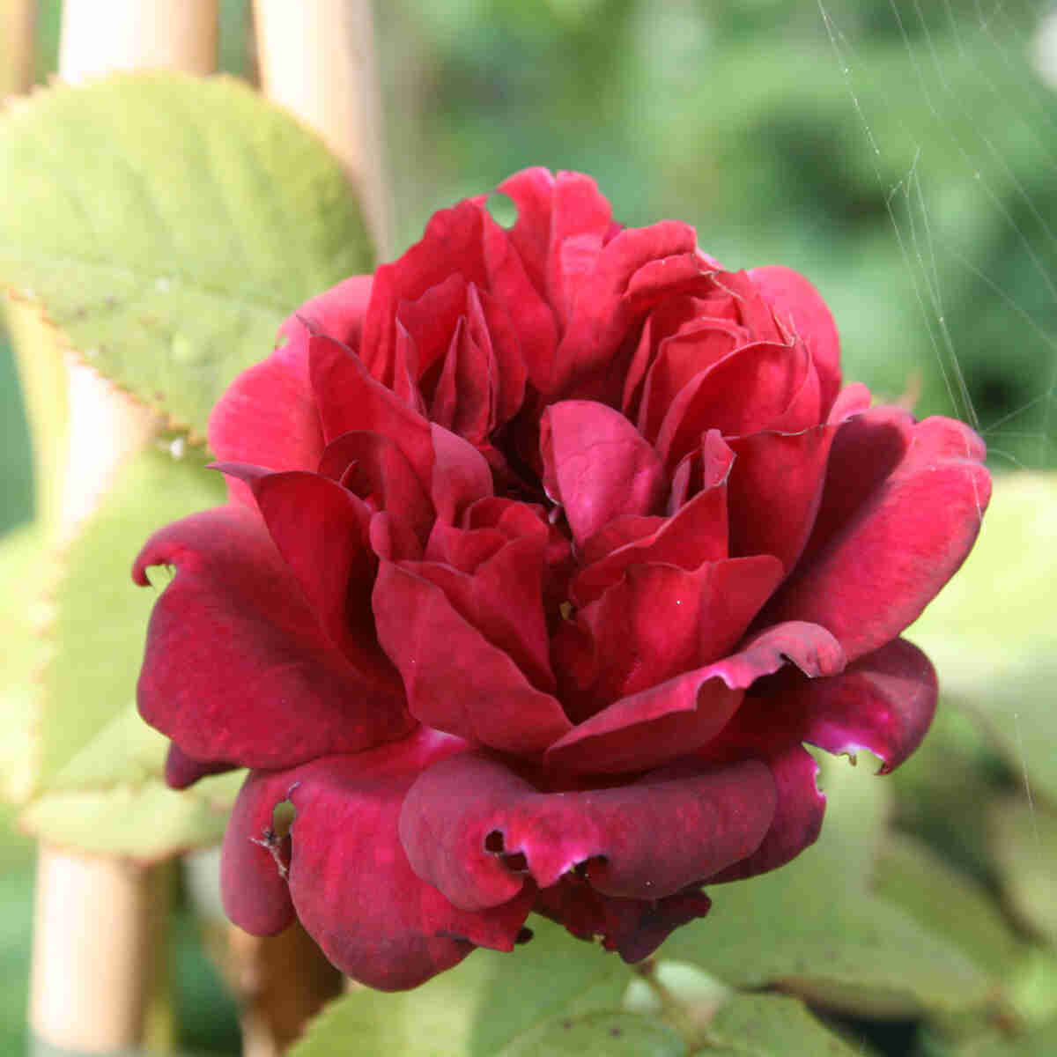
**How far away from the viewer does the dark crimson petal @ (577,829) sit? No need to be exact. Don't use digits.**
sixteen centimetres

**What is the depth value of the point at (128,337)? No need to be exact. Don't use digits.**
twenty-two centimetres

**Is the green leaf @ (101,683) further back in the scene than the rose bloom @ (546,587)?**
yes

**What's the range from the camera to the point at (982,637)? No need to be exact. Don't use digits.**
twenty-seven centimetres

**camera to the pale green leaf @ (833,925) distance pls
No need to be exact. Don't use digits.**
twenty-four centimetres

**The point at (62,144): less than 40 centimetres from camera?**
yes

